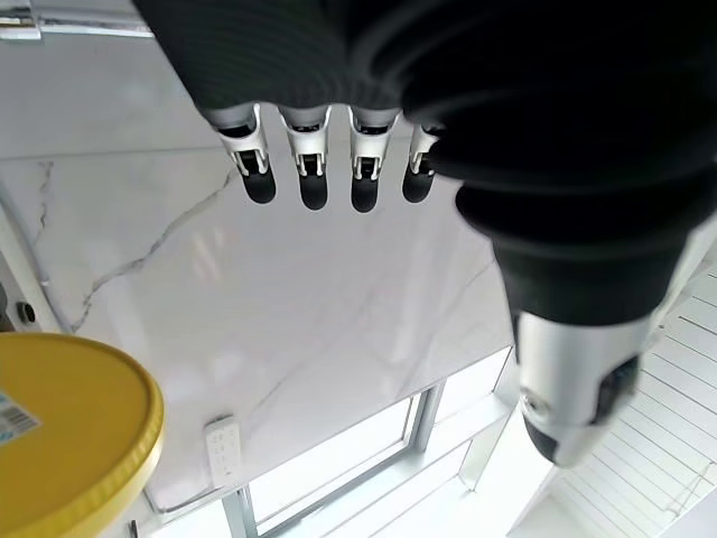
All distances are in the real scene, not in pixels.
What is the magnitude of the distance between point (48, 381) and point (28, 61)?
0.377 metres

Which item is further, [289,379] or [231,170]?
[289,379]

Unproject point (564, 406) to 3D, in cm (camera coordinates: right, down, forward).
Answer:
(4.8, 2.8, 8.3)

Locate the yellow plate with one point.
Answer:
[68, 430]

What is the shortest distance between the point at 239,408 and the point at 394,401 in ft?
1.840

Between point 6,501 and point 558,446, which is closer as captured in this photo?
point 558,446

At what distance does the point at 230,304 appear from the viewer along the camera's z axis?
670mm

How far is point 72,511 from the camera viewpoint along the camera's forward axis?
7.26 inches

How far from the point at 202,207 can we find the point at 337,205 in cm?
24.5

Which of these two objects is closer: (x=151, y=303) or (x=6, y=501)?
(x=6, y=501)

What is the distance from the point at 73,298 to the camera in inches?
20.55

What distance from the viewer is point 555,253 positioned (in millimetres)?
60

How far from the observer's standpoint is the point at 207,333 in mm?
675

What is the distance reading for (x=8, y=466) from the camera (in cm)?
19.3

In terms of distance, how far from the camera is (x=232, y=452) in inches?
33.34

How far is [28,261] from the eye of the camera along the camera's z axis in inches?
18.35

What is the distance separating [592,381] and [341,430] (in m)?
1.117

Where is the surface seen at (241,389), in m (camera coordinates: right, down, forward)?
(-0.273, 0.229, 0.790)
